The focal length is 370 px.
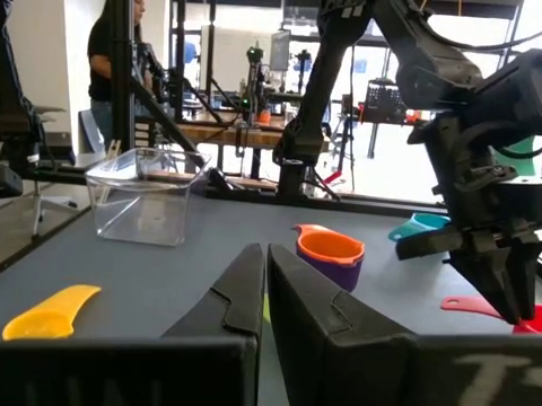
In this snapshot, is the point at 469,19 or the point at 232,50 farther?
the point at 469,19

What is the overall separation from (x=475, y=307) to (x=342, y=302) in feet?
1.36

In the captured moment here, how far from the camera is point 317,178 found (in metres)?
0.78

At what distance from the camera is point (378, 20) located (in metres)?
0.47

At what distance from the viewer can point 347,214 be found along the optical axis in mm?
746

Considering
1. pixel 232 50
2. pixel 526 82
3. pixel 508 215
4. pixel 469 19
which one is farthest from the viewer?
pixel 469 19

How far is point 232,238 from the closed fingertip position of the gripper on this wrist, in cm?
47.6

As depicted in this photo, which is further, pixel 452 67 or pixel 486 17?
pixel 486 17

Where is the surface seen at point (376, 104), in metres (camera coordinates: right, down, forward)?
(0.962, -0.909, 3.484)

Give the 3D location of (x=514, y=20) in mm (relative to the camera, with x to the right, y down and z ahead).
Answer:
(2316, -1744, 3717)

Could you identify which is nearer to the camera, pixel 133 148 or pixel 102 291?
pixel 102 291

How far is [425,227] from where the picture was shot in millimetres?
594

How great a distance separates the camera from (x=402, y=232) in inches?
23.08

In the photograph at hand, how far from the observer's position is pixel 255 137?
1746mm

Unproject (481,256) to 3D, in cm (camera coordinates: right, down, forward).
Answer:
(18.9, 4.8, 34.8)

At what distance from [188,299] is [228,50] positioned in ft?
7.84

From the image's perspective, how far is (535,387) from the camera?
3.9cm

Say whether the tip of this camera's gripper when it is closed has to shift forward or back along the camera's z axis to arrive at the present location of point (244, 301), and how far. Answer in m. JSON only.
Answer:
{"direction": "back", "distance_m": 0.040}

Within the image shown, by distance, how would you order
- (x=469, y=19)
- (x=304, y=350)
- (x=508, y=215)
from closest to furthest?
(x=304, y=350)
(x=508, y=215)
(x=469, y=19)

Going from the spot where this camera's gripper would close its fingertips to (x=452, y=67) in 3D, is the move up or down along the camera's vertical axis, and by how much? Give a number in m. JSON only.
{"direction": "up", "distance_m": 0.153}

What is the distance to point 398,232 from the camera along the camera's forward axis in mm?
587

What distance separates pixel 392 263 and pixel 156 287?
13.29 inches

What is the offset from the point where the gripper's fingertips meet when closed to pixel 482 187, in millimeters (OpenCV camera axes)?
(190, -32, 240)

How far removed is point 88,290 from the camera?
1.235 ft

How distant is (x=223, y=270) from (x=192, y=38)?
8.482 feet

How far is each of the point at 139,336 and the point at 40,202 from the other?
2.59m

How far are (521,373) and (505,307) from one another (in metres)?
0.37
